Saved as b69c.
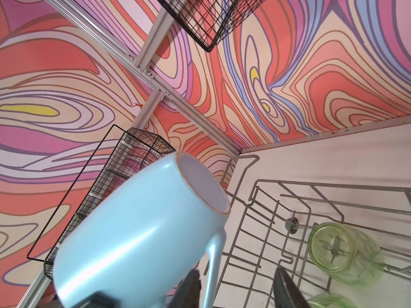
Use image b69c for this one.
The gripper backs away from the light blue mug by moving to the right.
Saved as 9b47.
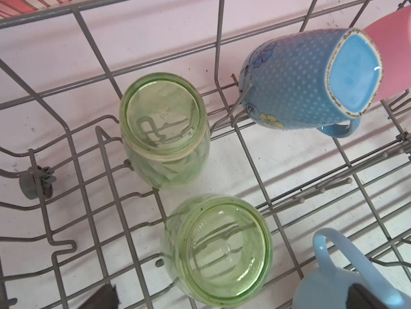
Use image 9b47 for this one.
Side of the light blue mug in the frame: right.
